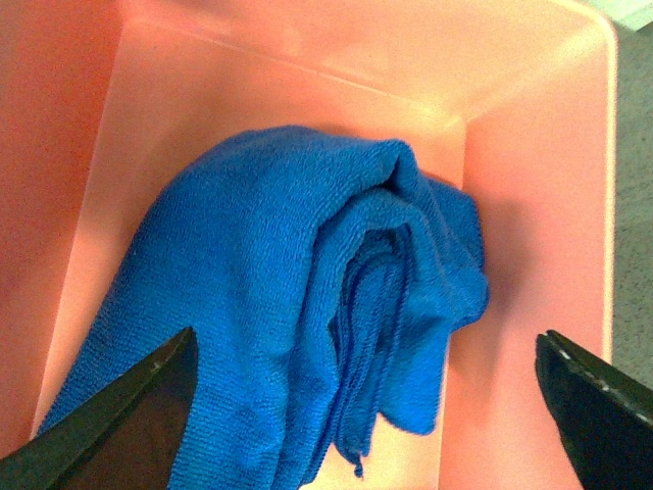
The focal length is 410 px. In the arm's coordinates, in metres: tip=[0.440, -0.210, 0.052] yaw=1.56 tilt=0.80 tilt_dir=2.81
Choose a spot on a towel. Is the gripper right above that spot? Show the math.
Towel: at (306, 305)
Spot straight below the gripper: (290, 340)
Error right in the image ≈ 0.006 m
Error up in the image ≈ 0.014 m
Image right, in the arm's axes = (cos(yaw), sin(yaw)) = (cos(1.56), sin(1.56)) = (0.011, 1.000)
Image up, in the arm's axes = (-sin(yaw), cos(yaw)) = (-1.000, 0.011)
Move = error right × image right + error up × image up = 0.006 × (0.011, 1.000) + 0.014 × (-1.000, 0.011) = (-0.014, 0.006) m
Target = tip + move = (0.440, -0.210) + (-0.014, 0.006) = (0.426, -0.204) m
Distance to move = √((-0.014)² + 0.006²) = 0.015 m
Lined up (within 0.02 m)? 0.015 < 0.02, so yes
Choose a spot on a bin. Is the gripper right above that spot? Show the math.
Bin: at (531, 245)
Spot straight below the gripper: (290, 340)
Error right in the image ≈ 0.120 m
Error up in the image ≈ 0.048 m
Image right, in the arm's axes = (cos(yaw), sin(yaw)) = (cos(1.56), sin(1.56)) = (0.011, 1.000)
Image up, in the arm's axes = (-sin(yaw), cos(yaw)) = (-1.000, 0.011)
Move = error right × image right + error up × image up = 0.120 × (0.011, 1.000) + 0.048 × (-1.000, 0.011) = (-0.047, 0.121) m
Target = tip + move = (0.440, -0.210) + (-0.047, 0.121) = (0.393, -0.089) m
Distance to move = √((-0.047)² + 0.121²) = 0.130 m
Lined up (within 0.02 m)? 0.130 ≥ 0.02, so no
